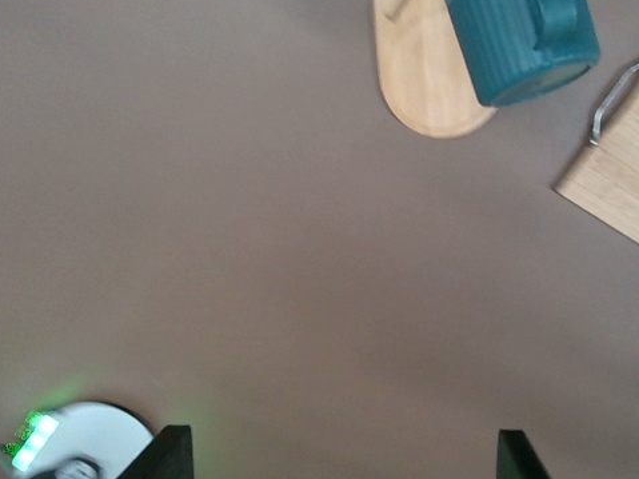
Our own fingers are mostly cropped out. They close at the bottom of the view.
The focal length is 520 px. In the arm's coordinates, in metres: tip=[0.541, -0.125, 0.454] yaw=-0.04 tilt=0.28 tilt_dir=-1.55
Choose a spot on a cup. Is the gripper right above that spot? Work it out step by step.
Cup: pixel (515, 15)
Spot straight below the gripper: (360, 171)
Error right in the image ≈ 0.092 m
Error up in the image ≈ 0.141 m
Image right, in the arm's axes = (cos(yaw), sin(yaw)) = (cos(-0.04), sin(-0.04)) = (0.999, -0.040)
Image up, in the arm's axes = (-sin(yaw), cos(yaw)) = (0.040, 0.999)
Move = error right × image right + error up × image up = 0.092 × (0.999, -0.040) + 0.141 × (0.040, 0.999) = (0.098, 0.137) m
Goal = tip + move = (0.541, -0.125) + (0.098, 0.137) = (0.639, 0.012) m
Length of the move = √(0.098² + 0.137²) = 0.168 m
Lined up (within 0.02 m)? 0.168 ≥ 0.02, so no
